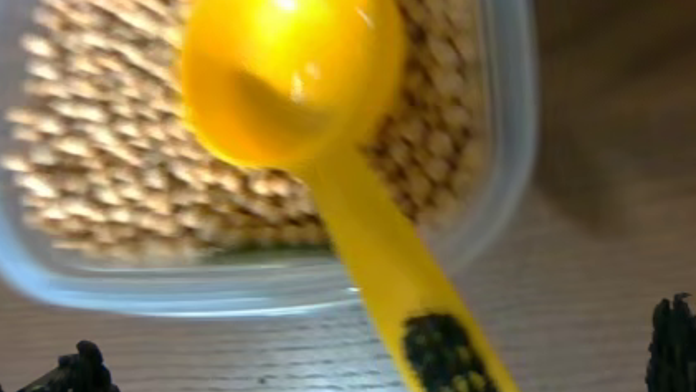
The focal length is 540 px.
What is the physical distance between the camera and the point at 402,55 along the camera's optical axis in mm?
142

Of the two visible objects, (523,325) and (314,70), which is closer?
(314,70)

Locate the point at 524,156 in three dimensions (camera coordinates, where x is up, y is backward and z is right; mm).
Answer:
(9, -123, 41)

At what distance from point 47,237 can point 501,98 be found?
13.4 centimetres

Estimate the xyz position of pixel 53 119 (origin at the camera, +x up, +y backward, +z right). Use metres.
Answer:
(0.023, -0.166, -0.090)

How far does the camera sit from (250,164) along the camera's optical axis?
141 mm

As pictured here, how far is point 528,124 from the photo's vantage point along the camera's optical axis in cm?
12.3

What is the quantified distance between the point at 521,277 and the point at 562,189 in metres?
0.034

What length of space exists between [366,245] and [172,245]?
71mm

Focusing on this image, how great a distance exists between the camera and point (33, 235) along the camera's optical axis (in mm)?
159

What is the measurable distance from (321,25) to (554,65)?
0.280ft

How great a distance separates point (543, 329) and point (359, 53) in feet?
0.385

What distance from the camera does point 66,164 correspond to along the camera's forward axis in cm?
16.5

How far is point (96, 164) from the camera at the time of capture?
6.52 inches

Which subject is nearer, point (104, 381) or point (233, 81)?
point (104, 381)

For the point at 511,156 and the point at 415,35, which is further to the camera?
the point at 415,35

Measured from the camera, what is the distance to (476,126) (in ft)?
0.450

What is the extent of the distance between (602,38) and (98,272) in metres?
0.176

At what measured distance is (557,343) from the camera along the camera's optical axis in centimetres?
18.6

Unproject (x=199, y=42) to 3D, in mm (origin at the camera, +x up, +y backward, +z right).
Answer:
(45, -157, -43)

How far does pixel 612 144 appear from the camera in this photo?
179 mm

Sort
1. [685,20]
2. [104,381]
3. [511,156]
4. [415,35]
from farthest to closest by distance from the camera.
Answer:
[685,20] > [415,35] > [511,156] > [104,381]

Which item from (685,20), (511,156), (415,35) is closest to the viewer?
(511,156)
